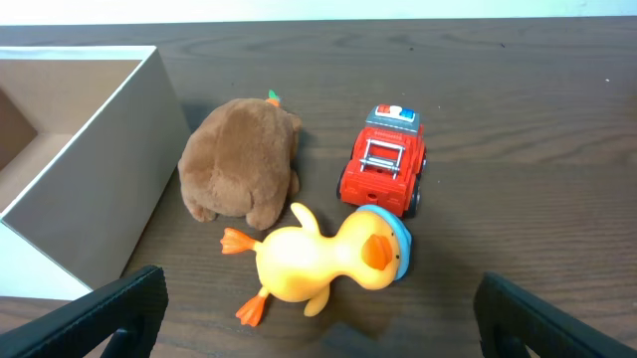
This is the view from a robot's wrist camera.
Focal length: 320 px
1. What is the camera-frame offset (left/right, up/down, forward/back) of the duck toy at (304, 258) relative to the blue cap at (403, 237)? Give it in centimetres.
6.5 left, then 1.1 down, then 0.9 back
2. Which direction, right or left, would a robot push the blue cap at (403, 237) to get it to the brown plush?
left
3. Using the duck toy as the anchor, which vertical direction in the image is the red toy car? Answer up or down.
up
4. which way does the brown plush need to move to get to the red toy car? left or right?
right
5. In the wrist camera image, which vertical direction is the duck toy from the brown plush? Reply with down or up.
down
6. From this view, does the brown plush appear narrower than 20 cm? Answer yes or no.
Yes.
